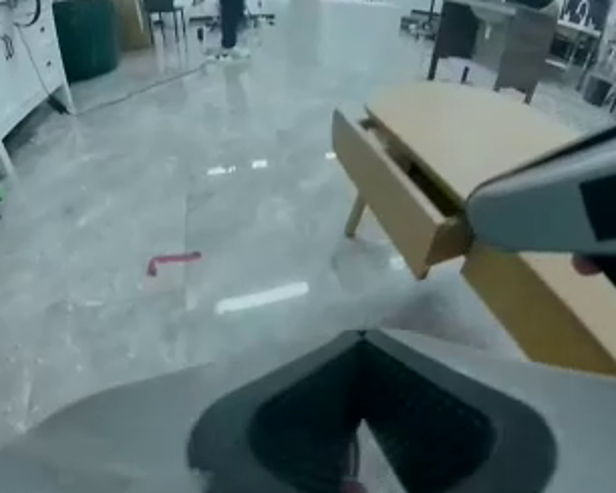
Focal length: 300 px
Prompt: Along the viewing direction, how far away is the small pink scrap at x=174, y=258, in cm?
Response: Approx. 87.5 centimeters.

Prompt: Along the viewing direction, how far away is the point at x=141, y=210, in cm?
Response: Approx. 101.7 centimeters.

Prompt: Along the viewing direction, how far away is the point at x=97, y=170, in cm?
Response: Approx. 118.7 centimeters.

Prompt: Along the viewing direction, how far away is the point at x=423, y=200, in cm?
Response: Approx. 37.9 centimeters.

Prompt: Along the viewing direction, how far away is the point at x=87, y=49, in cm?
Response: Approx. 194.9 centimeters.

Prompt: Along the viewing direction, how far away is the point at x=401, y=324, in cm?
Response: Approx. 72.6 centimeters.

